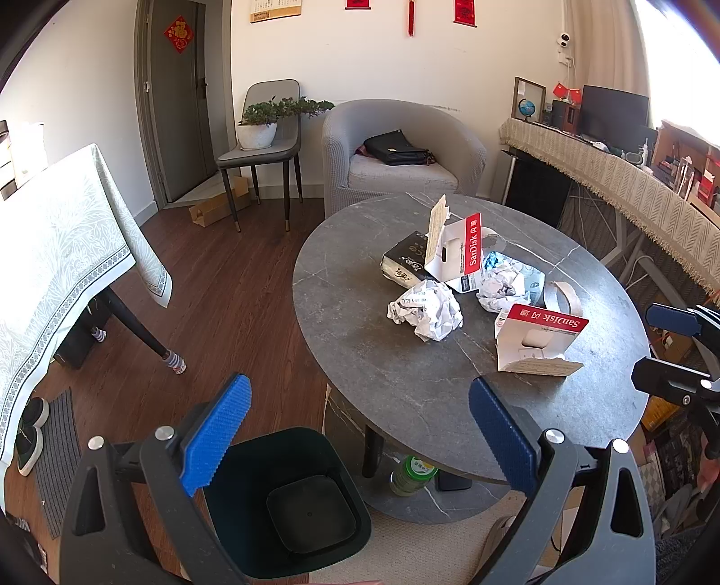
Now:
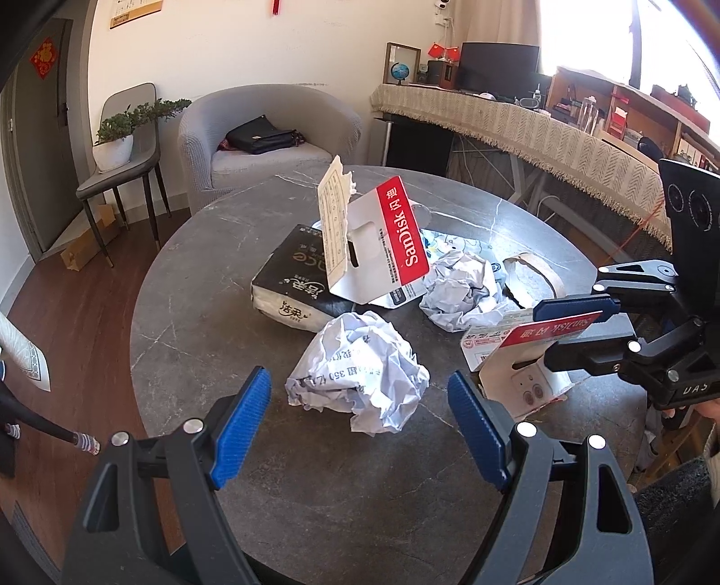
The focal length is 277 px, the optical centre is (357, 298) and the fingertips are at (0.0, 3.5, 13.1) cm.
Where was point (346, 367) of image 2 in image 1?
[421, 298]
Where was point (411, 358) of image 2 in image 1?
[455, 308]
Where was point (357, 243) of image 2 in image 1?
[448, 249]
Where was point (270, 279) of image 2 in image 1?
[394, 255]
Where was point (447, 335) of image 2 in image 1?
[487, 315]
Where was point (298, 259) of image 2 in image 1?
[412, 250]
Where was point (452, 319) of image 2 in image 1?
[489, 301]
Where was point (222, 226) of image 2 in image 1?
[364, 221]
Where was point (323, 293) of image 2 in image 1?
[420, 269]
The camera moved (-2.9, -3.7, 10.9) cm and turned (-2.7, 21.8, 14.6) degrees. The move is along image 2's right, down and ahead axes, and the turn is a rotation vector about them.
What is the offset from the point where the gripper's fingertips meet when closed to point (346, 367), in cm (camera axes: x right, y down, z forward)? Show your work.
In image 1: (421, 298)
Lens distortion: small
Corrected for the turn = (421, 298) rotated by (2.7, -21.8, -14.6) degrees = (312, 282)
Parallax in y = 282 - 367 = -85 px
Pixels from centre = 282 - 298 = -16 px
Depth = (focal length × move down - pixels from centre × move ahead) / parallax = (277 × (-3.7) - (-16) × 10.9) / (-85) = (-1024.9 - (-174.4)) / (-85) = -850.5 / (-85) = 10.0 cm
Right of the camera = (x - centre x) × depth / focal length = (346 - 357) × 10.0 / 277 = -0.4 cm
Down from the camera = (y - centre y) × depth / focal length = (367 - 298) × 10.0 / 277 = 2.5 cm
Offset = (right, down, depth) - fingertips = (-0.4, 2.5, 10.0) - (0.0, 3.5, 13.1) = (-0.4, -1.0, -3.1) cm
Would closing now pinch that exact spot? maybe
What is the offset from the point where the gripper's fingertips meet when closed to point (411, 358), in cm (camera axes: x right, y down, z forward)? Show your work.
In image 1: (455, 308)
Lens distortion: small
Corrected for the turn = (455, 308) rotated by (2.7, -21.8, -14.6) degrees = (345, 284)
Parallax in y = 284 - 358 = -74 px
Pixels from centre = 284 - 298 = -14 px
Depth = (focal length × move down - pixels from centre × move ahead) / parallax = (277 × (-3.7) - (-14) × 10.9) / (-74) = (-1024.9 - (-152.6)) / (-74) = -872.3 / (-74) = 11.8 cm
Right of the camera = (x - centre x) × depth / focal length = (411 - 357) × 11.8 / 277 = 2.3 cm
Down from the camera = (y - centre y) × depth / focal length = (358 - 298) × 11.8 / 277 = 2.6 cm
Offset = (right, down, depth) - fingertips = (2.3, 2.6, 11.8) - (0.0, 3.5, 13.1) = (2.3, -0.9, -1.3) cm
Would closing now pinch that exact spot? maybe
